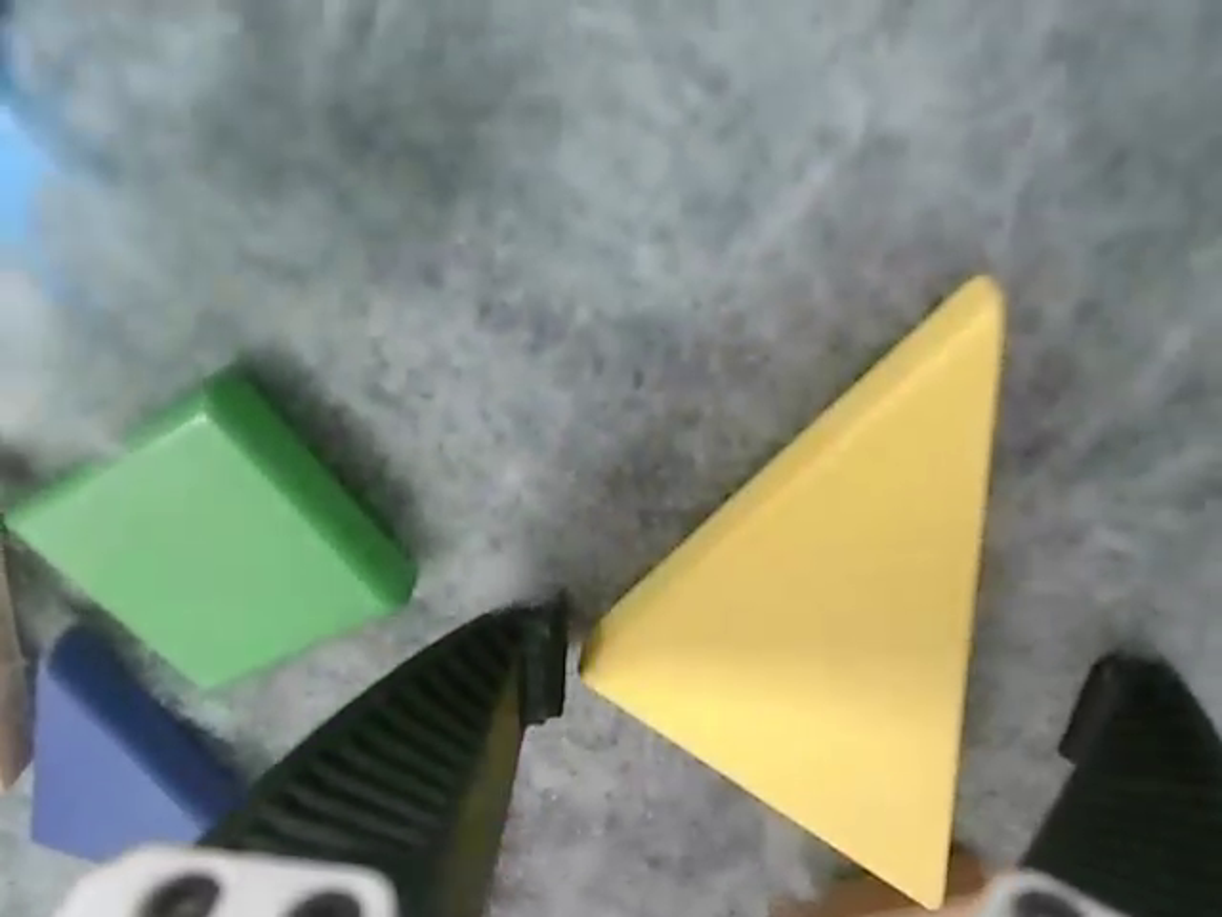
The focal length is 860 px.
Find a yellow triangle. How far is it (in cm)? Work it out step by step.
Position in the image: (841, 612)
Opposite edges: (662, 560), (976, 593)
Size in the image = √((976 - 662)² + (593 - 560)²) = 316 px
Actual size ≈ 3.8 cm
Distance = focal length · actual size / size in the image = 860 · 3.8 / 316 = 10.3 cm
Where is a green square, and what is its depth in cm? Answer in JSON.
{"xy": [201, 537], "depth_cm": 10.8}
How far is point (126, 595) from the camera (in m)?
0.114
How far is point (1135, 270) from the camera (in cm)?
8.9
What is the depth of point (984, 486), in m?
0.099
